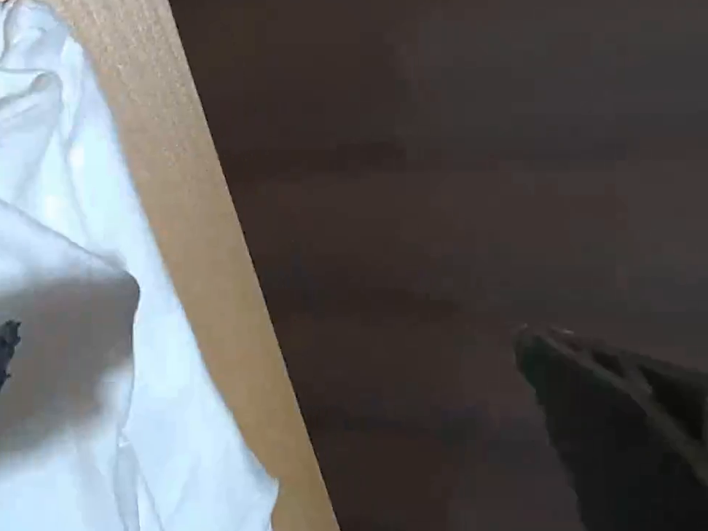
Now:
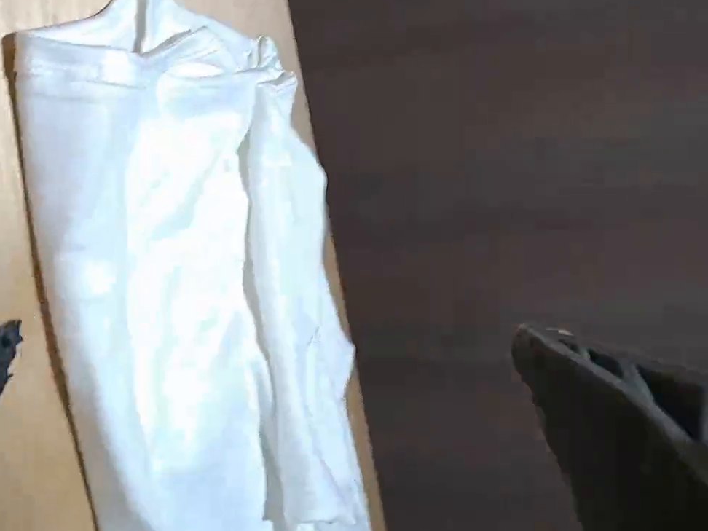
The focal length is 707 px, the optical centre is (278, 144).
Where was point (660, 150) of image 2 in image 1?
out of view
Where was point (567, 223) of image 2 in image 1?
out of view
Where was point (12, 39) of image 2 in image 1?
out of view
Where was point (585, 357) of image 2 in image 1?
on the gripper
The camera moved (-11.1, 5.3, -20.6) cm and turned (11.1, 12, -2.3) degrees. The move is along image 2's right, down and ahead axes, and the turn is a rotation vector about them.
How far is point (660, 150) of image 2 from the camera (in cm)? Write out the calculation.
Match in image 1: out of view, so can't triangulate
Depth by eye: about 83.9 cm
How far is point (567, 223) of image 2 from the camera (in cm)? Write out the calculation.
Match in image 1: out of view, so can't triangulate
Depth by eye: about 89.7 cm
